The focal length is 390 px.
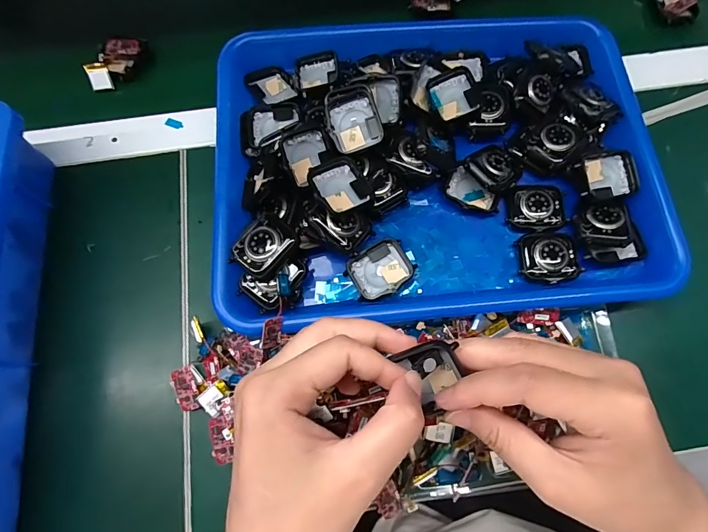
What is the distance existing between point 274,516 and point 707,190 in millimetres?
404

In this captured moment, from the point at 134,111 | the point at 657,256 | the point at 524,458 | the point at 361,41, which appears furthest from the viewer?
the point at 134,111

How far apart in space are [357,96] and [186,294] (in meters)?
0.198

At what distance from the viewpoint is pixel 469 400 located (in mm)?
173

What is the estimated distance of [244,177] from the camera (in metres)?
0.301

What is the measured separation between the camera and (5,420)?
25.9 centimetres

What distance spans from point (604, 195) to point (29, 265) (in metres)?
0.431

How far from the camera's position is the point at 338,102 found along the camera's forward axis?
0.286m

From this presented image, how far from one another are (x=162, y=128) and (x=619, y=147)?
0.382m

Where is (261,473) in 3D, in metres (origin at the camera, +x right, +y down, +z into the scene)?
(-0.036, 0.082, 0.156)

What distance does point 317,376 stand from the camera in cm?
16.7

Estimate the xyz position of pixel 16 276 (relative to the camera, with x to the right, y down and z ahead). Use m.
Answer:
(-0.233, 0.007, 0.284)

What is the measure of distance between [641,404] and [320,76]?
1.019 ft

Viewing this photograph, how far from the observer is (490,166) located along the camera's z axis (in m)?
0.285

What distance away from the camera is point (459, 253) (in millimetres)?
290

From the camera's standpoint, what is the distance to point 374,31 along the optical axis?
0.337 metres

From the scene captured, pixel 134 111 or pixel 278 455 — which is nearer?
pixel 278 455

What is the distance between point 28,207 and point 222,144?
152 millimetres

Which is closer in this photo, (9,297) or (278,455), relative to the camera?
(278,455)

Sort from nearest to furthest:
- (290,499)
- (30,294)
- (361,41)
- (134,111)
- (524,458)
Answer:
(290,499)
(524,458)
(30,294)
(361,41)
(134,111)

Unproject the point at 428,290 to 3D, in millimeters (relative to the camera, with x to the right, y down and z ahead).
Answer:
(55, 18, 281)

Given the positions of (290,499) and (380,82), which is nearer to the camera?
(290,499)

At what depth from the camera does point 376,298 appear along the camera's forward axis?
27.4 centimetres
